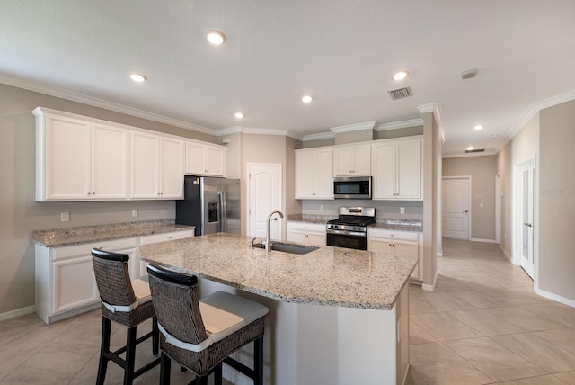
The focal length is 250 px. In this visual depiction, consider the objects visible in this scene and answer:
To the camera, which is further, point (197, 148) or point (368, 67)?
point (197, 148)

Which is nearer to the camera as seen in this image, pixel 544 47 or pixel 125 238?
pixel 544 47

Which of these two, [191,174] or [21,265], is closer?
[21,265]

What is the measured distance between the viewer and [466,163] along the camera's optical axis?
7477mm

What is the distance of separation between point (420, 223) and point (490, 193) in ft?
15.0

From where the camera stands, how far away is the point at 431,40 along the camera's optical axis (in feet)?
6.77

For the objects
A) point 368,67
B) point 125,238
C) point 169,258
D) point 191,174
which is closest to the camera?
point 169,258

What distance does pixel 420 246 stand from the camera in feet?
12.3

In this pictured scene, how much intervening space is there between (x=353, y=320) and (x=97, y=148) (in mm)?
3532

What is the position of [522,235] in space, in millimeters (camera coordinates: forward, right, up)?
(4754, 4429, -804)

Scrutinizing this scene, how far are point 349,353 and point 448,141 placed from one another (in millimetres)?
6069

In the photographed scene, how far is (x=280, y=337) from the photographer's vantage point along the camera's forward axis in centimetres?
161

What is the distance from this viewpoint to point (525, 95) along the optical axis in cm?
322

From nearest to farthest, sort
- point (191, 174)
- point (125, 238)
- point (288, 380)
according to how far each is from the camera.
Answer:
point (288, 380) → point (125, 238) → point (191, 174)

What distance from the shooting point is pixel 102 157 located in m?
3.25

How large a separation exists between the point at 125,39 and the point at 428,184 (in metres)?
3.90

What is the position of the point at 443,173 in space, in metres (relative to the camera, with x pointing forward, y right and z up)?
(7.82, 4.83, 0.60)

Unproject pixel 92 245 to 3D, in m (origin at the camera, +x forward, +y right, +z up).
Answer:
(2.94, -2.28, -0.61)

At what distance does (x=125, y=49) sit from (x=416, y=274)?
4.49m

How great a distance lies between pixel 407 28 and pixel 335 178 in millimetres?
3006

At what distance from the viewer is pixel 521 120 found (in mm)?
4223

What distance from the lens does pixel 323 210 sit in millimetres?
5285

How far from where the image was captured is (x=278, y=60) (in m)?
2.40
